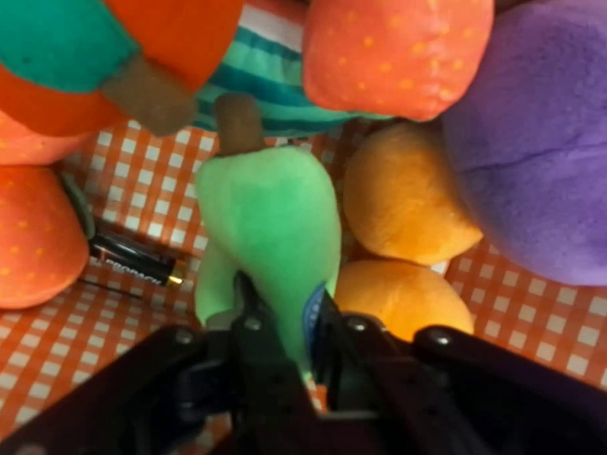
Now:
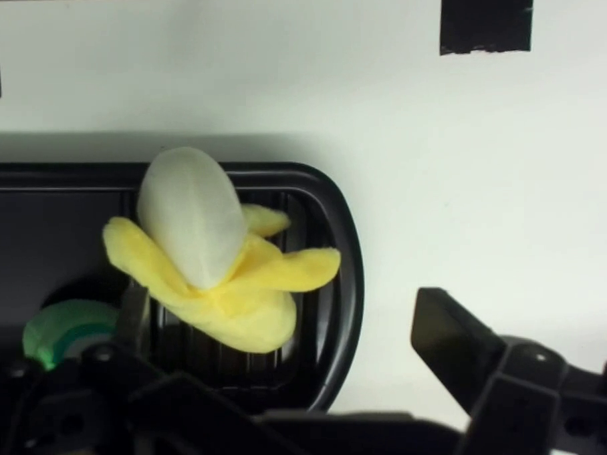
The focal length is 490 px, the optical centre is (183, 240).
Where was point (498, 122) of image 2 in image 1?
out of view
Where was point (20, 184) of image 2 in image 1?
out of view
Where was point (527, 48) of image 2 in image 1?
out of view
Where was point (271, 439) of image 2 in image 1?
on the gripper
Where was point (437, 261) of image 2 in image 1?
out of view
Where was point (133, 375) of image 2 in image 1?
on the gripper
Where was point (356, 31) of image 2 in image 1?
out of view
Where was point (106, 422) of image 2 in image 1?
on the gripper
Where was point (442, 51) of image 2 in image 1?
out of view
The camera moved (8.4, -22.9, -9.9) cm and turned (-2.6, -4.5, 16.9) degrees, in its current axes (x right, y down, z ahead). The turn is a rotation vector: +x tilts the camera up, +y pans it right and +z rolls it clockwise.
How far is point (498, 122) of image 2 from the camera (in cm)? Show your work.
In image 1: out of view, so can't triangulate
Depth: about 27.3 cm
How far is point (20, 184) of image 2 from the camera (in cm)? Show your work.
In image 1: out of view, so can't triangulate
Depth: about 24.6 cm
